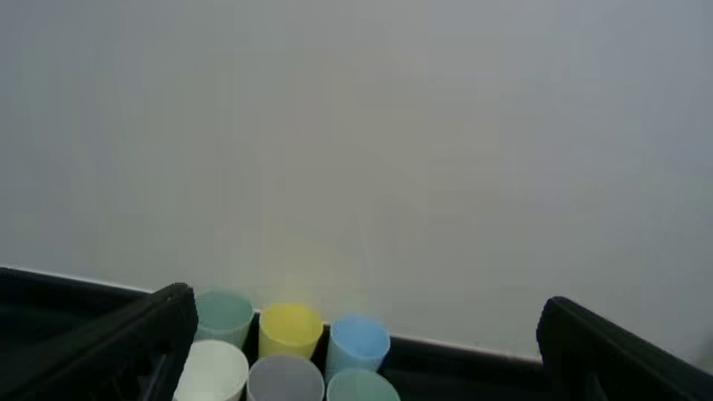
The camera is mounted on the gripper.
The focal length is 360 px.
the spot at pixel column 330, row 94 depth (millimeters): 403
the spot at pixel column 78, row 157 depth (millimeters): 426
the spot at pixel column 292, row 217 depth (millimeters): 440
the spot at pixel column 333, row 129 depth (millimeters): 415
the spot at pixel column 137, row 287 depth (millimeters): 475
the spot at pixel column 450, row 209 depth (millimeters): 453
